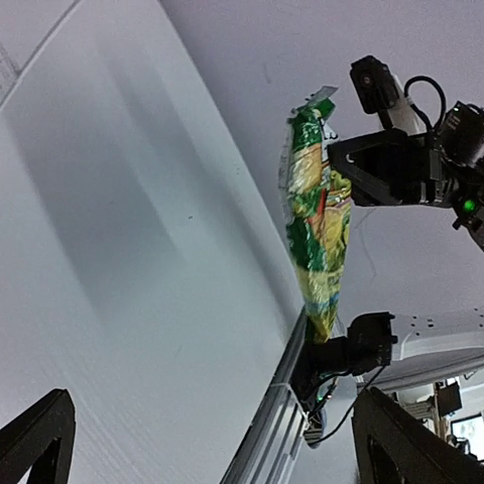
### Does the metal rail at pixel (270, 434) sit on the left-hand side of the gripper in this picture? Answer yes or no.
No

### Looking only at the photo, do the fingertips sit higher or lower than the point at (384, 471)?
Higher

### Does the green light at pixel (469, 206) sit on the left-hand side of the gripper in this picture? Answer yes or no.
No

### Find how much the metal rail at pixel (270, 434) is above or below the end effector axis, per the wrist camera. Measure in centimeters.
Down: 31.1 centimetres

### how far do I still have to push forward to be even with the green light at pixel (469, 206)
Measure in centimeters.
21.7 centimetres

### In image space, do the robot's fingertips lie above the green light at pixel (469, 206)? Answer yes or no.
No

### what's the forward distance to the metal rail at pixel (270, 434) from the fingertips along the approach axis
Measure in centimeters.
18.3 centimetres

